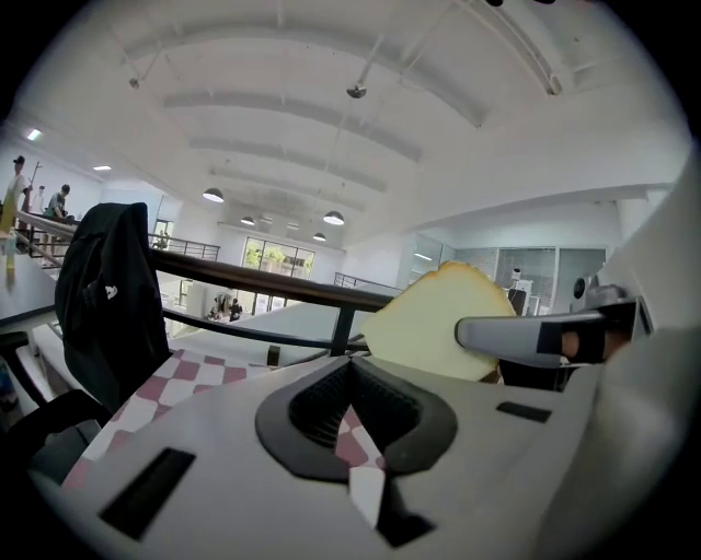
The real-world distance between the spot at pixel (330, 346) and the bread seen at (438, 323) is approximately 0.55 m.
From the camera's viewpoint, the farther of the spot at pixel (330, 346) and the bread seen at (438, 323) is the spot at pixel (330, 346).
Measured from the camera, the closer of the spot at pixel (306, 159) and the spot at pixel (387, 138) is the spot at pixel (387, 138).
